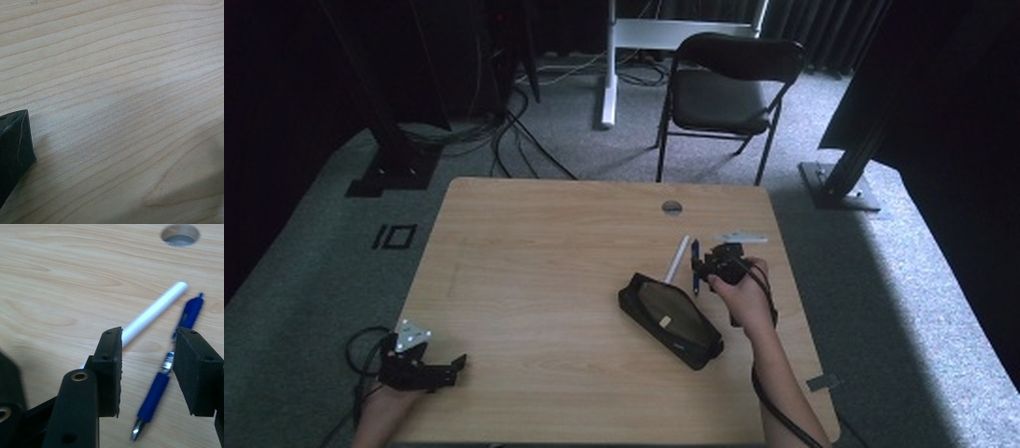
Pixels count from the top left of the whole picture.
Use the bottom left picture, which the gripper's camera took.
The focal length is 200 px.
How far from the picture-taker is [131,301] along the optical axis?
0.214 m

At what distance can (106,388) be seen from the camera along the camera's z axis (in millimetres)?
77

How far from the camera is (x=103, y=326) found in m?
0.205

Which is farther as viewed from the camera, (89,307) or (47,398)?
(89,307)

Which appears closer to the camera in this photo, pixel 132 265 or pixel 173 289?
pixel 173 289

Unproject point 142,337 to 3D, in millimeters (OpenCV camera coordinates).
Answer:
(29, 1, 190)

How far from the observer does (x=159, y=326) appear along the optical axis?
0.193 meters

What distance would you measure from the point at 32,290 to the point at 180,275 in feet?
0.571

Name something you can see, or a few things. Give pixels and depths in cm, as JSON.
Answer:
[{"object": "white pen", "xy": [155, 310], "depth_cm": 19.1}, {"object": "blue pen", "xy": [164, 378], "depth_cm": 15.7}]

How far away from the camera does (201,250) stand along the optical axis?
0.770 feet

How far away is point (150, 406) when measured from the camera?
15.0cm

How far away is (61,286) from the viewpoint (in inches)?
9.65

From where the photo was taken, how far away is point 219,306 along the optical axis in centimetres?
19.2

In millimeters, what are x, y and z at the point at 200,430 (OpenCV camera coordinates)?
(64, 69, 143)

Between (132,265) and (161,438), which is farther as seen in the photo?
(132,265)

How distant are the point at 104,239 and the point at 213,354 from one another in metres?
0.251

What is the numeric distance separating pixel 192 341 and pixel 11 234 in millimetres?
341

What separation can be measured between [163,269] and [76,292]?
0.104m
